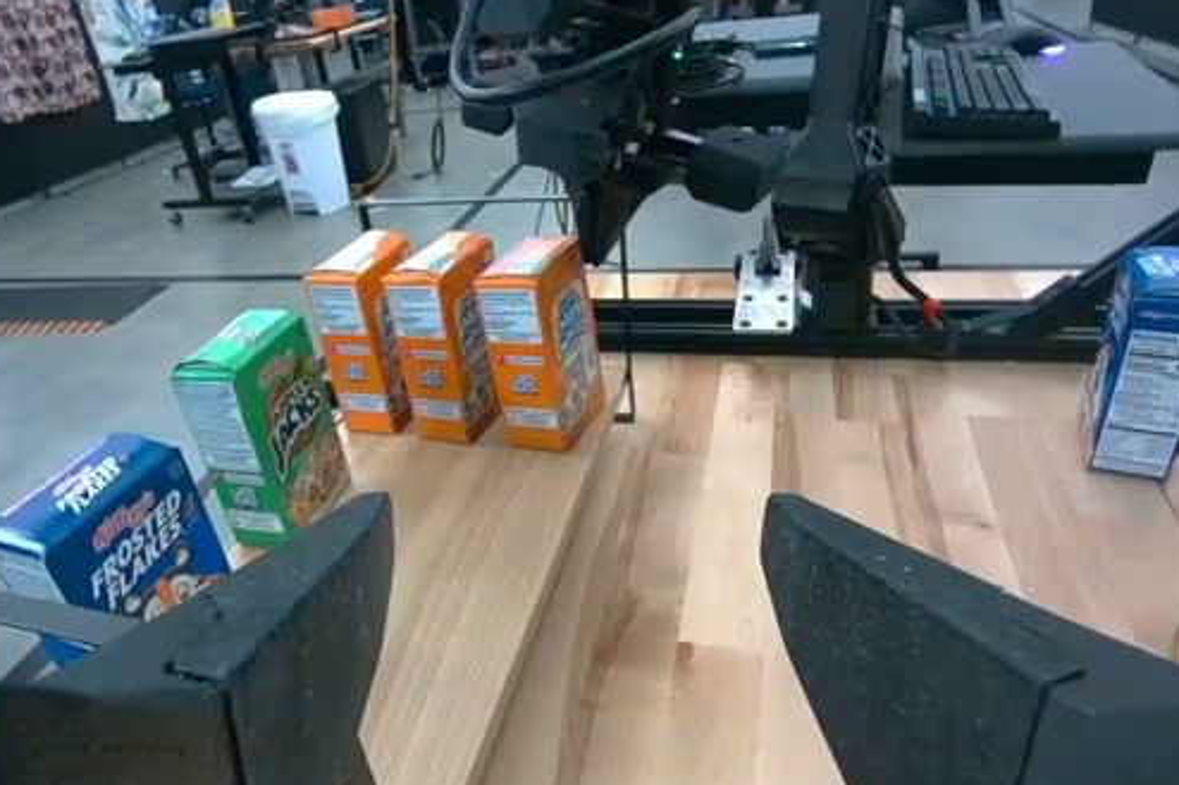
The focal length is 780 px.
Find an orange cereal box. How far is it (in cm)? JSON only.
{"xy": [352, 313], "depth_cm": 50.4}
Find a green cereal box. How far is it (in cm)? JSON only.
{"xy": [251, 397], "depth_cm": 40.8}
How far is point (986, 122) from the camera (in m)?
0.89
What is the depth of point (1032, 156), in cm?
88.7
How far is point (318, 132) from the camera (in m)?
4.04
